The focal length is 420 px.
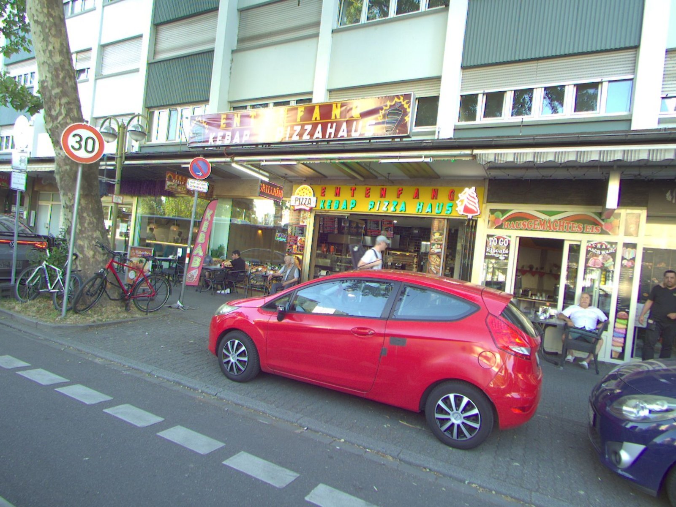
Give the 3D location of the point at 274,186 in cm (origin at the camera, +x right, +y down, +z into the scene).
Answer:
(-165, -166, 1077)

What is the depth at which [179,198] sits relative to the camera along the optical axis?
14.1 metres

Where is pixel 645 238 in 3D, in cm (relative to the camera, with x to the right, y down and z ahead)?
(575, -26, 811)

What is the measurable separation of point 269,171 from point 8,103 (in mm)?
5648

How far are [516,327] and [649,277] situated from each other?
6550 millimetres

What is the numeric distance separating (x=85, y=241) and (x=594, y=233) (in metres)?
9.41

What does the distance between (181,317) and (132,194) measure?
8.75 metres

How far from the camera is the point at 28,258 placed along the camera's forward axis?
733 cm

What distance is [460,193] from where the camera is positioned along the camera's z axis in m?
9.47

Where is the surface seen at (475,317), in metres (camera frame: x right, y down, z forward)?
(1.25, 0.56, 3.86)

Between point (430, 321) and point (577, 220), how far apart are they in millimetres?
6044

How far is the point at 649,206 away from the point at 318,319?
7066 millimetres

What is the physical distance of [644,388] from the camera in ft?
11.1

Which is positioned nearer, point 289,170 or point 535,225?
point 535,225

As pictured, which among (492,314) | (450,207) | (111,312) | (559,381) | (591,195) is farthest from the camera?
(450,207)

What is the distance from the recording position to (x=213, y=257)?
1303cm

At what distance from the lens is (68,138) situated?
20.3 ft

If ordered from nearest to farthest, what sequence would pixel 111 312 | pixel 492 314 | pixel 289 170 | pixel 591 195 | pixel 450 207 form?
1. pixel 492 314
2. pixel 111 312
3. pixel 591 195
4. pixel 450 207
5. pixel 289 170

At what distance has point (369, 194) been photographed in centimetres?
1049

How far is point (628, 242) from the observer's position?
8.10 m

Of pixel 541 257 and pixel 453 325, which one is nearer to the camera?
pixel 453 325

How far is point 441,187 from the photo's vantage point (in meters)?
9.72

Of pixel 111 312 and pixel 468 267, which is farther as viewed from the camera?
pixel 468 267
